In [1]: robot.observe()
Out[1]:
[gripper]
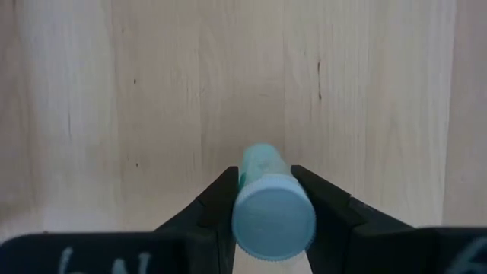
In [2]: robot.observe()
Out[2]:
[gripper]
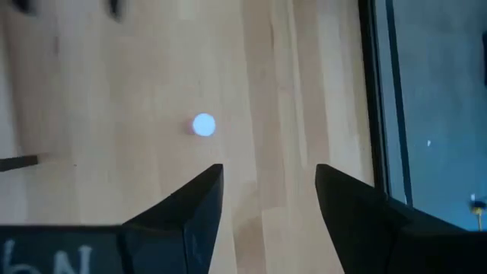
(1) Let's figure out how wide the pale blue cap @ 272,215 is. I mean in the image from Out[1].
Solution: In reality, the pale blue cap @ 272,215 is 25 mm wide.
